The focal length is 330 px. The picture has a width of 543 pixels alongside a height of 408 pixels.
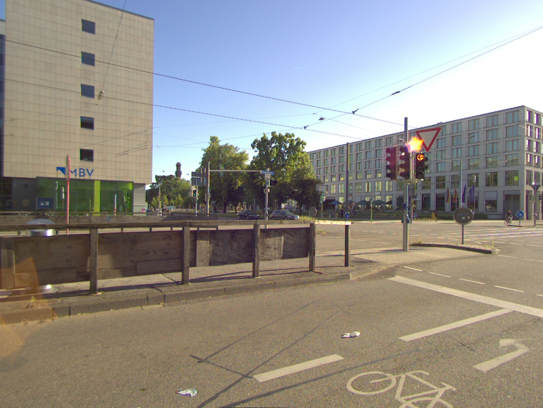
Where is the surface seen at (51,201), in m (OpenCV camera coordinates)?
(-19.89, -0.18, 29.20)

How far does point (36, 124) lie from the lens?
3228cm

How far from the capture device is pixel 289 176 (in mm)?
62317

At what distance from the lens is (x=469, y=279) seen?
7.27 metres

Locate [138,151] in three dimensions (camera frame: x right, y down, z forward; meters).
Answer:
(-15.28, -5.74, 37.75)

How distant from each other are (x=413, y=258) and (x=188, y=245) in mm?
6736

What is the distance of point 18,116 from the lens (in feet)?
103

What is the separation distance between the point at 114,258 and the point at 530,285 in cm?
787

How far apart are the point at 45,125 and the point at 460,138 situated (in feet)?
277

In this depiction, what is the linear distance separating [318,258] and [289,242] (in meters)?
2.50

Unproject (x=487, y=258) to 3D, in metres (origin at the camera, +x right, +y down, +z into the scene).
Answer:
(6.32, 1.53, 10.14)

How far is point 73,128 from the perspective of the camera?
1341 inches

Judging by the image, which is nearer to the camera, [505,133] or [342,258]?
[342,258]

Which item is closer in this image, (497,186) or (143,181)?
(143,181)

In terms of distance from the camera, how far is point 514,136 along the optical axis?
7397 cm

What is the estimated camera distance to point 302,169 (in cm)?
5914

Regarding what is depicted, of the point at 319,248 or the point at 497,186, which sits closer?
the point at 319,248

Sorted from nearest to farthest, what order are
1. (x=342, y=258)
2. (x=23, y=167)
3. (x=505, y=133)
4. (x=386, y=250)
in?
(x=342, y=258) → (x=386, y=250) → (x=23, y=167) → (x=505, y=133)

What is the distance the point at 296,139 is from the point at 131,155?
38.7 metres

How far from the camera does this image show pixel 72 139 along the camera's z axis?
34.0 metres

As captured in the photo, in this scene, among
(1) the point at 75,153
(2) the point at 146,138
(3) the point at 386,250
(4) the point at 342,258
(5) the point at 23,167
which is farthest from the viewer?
(2) the point at 146,138

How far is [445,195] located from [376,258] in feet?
260

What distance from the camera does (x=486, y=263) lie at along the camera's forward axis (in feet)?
30.5
